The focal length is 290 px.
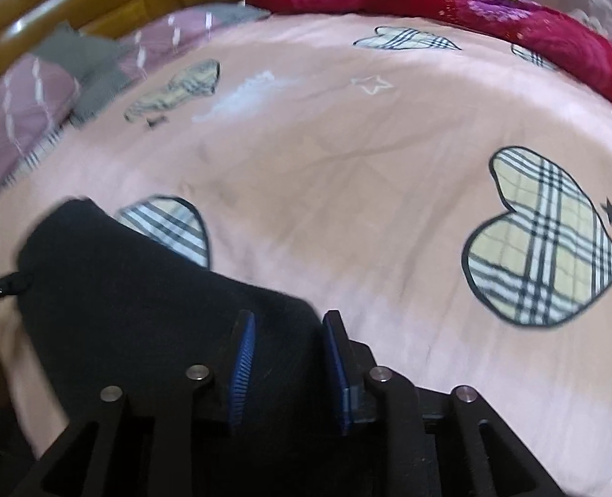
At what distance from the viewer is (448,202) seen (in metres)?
0.21

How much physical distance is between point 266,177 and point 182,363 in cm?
17.5

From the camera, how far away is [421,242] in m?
0.20

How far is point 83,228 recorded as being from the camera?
0.20 meters

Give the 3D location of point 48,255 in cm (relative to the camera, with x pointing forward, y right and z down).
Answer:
(18.0, -22.6, 0.7)

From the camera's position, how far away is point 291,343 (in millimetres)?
143

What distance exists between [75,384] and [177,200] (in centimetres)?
18.8

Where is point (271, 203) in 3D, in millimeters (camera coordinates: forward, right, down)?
(235, -29, -37)

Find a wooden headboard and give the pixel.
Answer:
(68,23)

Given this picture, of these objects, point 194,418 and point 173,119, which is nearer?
point 194,418

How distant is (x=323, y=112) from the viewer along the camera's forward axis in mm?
304

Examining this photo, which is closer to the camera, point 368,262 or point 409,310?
point 409,310

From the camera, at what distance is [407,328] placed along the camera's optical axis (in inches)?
6.49

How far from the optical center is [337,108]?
0.30 metres

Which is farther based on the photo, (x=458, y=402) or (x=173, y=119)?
(x=173, y=119)

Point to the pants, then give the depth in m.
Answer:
(140, 310), 0.161 m

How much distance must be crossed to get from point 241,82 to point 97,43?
494mm

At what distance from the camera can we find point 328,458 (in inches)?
4.14

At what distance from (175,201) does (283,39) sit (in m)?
0.45
